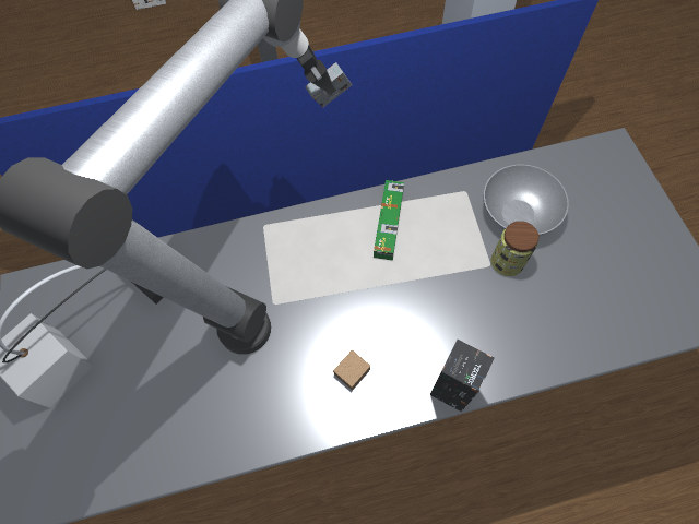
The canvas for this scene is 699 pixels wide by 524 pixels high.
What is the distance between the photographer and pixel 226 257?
4.240 feet

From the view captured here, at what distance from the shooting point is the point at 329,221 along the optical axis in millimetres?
1328

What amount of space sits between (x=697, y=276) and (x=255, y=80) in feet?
3.85

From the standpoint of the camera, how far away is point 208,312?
0.93 meters

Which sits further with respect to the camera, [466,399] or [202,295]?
[466,399]

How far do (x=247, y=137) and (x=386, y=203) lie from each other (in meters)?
0.51

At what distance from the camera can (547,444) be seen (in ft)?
6.29

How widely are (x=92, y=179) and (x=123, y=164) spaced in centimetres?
4.3

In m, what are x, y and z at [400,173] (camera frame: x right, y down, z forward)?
(0.183, -0.320, 1.910)

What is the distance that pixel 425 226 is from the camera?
1313mm

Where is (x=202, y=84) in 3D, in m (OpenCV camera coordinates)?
(-0.188, -0.227, 0.678)

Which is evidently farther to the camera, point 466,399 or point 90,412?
point 90,412

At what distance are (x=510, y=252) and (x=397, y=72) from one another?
2.084 feet

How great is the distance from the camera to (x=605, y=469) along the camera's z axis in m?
1.87

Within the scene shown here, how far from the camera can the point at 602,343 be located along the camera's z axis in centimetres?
117.2

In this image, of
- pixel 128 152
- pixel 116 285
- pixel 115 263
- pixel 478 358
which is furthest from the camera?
pixel 116 285

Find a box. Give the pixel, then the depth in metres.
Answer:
[389,221], 1.279 metres

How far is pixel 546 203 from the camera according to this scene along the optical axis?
1310 mm
